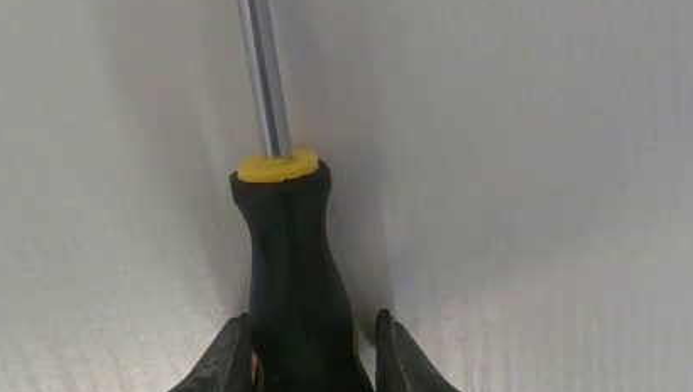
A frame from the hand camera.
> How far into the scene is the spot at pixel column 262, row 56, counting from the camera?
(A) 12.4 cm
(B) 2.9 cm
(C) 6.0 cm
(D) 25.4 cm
A
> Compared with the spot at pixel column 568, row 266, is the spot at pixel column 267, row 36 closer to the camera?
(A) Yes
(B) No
A
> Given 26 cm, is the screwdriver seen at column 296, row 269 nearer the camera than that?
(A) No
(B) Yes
B
